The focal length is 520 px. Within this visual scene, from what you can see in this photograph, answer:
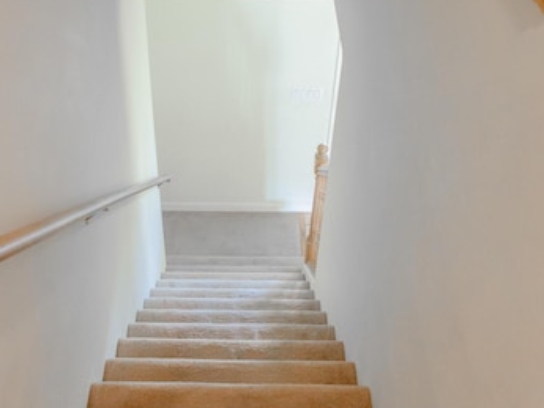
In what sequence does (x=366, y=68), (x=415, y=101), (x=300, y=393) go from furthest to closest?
1. (x=366, y=68)
2. (x=300, y=393)
3. (x=415, y=101)

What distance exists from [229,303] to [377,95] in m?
1.82

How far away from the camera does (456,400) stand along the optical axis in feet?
4.22

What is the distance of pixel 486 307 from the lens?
113 centimetres

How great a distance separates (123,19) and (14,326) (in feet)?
7.08

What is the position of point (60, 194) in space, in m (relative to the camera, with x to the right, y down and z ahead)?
(-0.70, -0.03, 1.66)

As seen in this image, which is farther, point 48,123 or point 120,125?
point 120,125

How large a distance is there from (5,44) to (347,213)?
1.94m

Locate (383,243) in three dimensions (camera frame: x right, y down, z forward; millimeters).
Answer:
(424, 151, 2030)

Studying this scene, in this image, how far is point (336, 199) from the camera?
3.18 meters

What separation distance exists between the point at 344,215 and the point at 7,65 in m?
1.99

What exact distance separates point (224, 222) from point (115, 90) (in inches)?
160

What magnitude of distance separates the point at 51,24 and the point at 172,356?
1.58 meters

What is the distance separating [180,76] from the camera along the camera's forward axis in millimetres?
5899

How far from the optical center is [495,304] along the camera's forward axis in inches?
42.6

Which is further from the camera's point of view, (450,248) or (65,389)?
(65,389)

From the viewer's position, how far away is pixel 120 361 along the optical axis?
2.26 meters

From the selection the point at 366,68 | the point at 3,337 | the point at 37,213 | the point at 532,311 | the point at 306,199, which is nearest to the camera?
the point at 532,311

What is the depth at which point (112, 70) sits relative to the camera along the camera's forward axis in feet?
8.37

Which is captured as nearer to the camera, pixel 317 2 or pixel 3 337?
pixel 3 337

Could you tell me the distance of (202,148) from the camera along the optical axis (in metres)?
6.34

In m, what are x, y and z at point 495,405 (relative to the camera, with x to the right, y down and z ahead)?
(0.44, 0.40, 1.08)

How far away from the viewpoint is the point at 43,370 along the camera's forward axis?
147 cm
